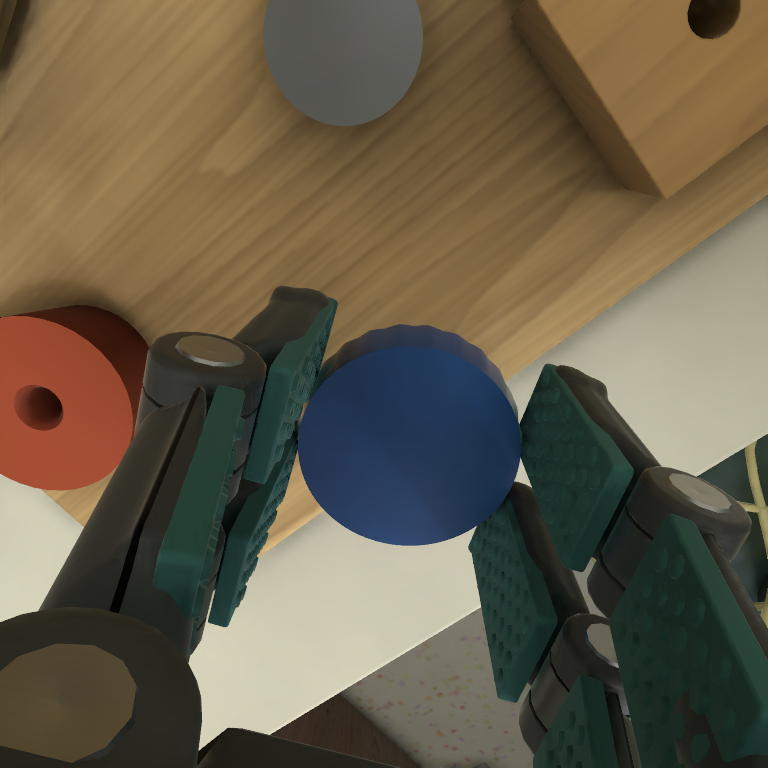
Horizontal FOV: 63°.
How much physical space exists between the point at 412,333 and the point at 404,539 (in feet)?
0.15

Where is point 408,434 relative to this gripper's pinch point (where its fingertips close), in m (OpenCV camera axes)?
(0.000, -0.007, 0.004)

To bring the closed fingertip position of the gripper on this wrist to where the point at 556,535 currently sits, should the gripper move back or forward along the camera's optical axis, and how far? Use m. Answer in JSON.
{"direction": "back", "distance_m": 0.021}

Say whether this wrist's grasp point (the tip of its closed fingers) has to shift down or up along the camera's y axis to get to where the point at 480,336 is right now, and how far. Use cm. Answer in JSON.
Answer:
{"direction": "up", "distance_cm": 3.3}

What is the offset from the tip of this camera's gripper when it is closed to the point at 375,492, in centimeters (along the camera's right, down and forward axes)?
(-0.7, 0.6, 0.9)

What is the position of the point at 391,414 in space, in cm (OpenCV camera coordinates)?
(0.2, 0.6, 13.0)

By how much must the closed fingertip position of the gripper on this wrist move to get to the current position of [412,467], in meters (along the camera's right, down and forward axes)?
(0.001, 0.001, 0.006)

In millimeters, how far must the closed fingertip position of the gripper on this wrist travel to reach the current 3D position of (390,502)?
14

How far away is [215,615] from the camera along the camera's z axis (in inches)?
4.24

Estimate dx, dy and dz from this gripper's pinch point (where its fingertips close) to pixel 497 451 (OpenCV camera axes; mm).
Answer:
(19, -3, 4)

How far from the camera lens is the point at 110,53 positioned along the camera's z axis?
18.4cm

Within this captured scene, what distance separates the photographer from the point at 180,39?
18.2cm

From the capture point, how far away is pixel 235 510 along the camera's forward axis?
0.361ft

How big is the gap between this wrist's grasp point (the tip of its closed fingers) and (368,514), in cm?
1.8

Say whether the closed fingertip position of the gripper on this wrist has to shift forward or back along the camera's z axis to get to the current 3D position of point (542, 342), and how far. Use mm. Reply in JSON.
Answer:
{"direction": "forward", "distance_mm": 83}

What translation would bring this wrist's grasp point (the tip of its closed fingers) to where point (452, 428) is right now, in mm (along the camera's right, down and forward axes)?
(9, -8, 3)

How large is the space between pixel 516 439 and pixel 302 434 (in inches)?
1.76

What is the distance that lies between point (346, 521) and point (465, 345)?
0.05m

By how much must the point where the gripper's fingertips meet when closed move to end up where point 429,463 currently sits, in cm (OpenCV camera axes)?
(0.5, 0.0, 0.6)

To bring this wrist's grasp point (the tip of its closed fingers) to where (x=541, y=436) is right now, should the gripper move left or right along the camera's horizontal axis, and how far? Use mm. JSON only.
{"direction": "right", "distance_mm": 27}
